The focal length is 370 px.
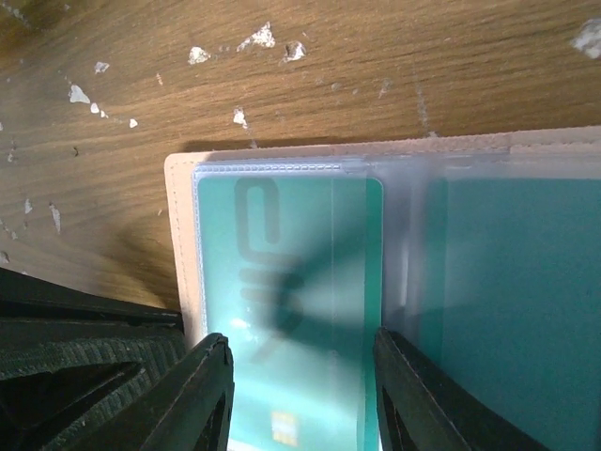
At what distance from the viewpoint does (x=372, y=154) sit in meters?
0.093

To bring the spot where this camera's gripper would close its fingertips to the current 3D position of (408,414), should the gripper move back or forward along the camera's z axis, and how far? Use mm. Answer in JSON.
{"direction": "back", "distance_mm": 22}

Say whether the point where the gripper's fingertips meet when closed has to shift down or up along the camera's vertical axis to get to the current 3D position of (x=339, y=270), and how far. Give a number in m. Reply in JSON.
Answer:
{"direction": "up", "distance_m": 0.022}

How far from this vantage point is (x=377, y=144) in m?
0.094

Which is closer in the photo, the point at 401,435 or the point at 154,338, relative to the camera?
the point at 401,435

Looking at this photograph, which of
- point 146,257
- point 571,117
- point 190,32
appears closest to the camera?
point 571,117

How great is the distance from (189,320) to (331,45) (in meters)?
0.101

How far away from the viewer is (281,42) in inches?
4.02

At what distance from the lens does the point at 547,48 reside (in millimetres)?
74

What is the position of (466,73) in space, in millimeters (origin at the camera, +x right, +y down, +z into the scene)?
(37, -34, 82)

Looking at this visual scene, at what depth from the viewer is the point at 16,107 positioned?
0.172 meters

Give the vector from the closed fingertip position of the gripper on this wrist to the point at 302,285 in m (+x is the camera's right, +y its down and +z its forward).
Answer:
(0.000, -0.017, 0.004)

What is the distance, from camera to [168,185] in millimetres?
132

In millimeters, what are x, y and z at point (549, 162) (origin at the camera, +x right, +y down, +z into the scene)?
(50, -13, 74)

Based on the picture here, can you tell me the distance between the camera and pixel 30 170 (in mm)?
175

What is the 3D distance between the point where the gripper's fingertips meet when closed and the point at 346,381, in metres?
0.015

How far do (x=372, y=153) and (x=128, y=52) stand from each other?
99mm

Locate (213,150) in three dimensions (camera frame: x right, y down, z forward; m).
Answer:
(-0.029, -0.025, 0.120)

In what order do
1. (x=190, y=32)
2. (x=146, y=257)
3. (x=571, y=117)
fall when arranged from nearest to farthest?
(x=571, y=117), (x=190, y=32), (x=146, y=257)

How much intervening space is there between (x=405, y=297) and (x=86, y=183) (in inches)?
5.47

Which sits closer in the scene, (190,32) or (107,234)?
(190,32)

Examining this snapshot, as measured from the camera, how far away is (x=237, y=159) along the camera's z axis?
0.379 ft

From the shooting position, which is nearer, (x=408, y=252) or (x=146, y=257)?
(x=408, y=252)

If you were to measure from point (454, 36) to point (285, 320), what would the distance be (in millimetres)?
83

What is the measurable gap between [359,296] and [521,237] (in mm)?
39

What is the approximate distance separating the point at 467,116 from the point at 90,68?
139 millimetres

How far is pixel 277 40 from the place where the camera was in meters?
0.102
